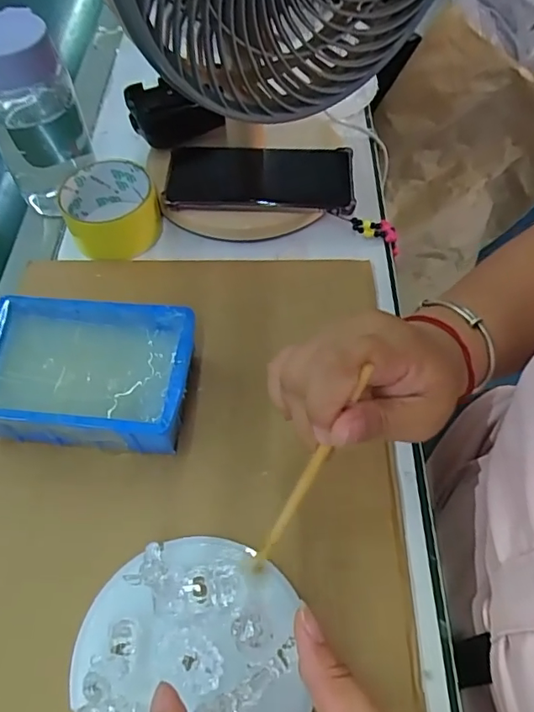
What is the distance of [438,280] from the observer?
1.031 meters

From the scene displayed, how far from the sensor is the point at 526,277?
0.345 metres

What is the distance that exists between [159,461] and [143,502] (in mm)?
29

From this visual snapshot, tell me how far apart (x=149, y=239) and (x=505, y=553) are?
391mm

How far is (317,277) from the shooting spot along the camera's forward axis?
0.453 m

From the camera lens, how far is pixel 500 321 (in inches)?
13.46

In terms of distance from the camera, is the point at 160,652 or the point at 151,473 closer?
the point at 160,652

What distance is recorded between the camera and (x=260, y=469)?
35.3 cm

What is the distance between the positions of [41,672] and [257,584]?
0.142 m

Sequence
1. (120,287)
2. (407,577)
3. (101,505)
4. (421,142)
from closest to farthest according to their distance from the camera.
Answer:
(407,577)
(101,505)
(120,287)
(421,142)

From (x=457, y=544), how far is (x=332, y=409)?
21.5cm

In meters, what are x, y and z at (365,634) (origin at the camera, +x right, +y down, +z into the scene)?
(0.056, 0.160, 0.304)

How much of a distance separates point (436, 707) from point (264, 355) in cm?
25.2

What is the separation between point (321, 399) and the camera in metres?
0.231

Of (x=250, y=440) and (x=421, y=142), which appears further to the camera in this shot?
(x=421, y=142)

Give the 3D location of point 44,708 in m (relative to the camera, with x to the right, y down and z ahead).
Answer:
(-0.127, 0.202, 0.297)

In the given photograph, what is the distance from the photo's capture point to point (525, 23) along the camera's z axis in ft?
2.832

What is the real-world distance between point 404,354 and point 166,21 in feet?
0.933

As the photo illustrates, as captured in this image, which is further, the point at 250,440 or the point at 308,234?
the point at 308,234

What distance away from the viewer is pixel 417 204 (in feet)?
3.221

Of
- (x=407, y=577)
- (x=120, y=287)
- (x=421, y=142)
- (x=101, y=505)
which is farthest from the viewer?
(x=421, y=142)

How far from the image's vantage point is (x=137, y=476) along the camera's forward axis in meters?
0.358

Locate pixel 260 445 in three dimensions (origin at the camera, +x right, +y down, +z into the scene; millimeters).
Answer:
(-5, 62, 360)
